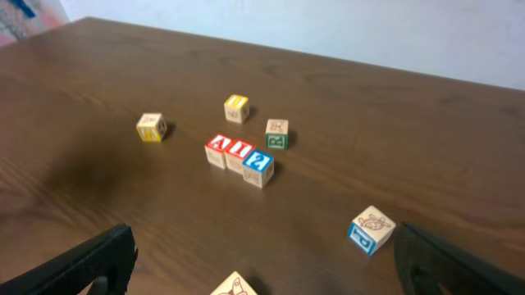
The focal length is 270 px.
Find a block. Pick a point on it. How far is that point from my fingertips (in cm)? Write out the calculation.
Where the fingertips would meet: pixel (259, 243), depth ≈ 9.5 cm
Block: pixel (372, 226), depth ≈ 25.4 cm
Forward = object depth - fingertip depth = 25.4 - 9.5 = 15.9 cm
Right of the fingertips ≈ 10.9 cm
Down from the fingertips ≈ 4.2 cm
Straight-line distance = √(forward² + right² + down²) = √(15.9² + 10.9² + 4.2²) = 19.7 cm
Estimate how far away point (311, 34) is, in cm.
60.5
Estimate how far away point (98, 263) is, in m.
0.07
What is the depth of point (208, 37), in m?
0.70
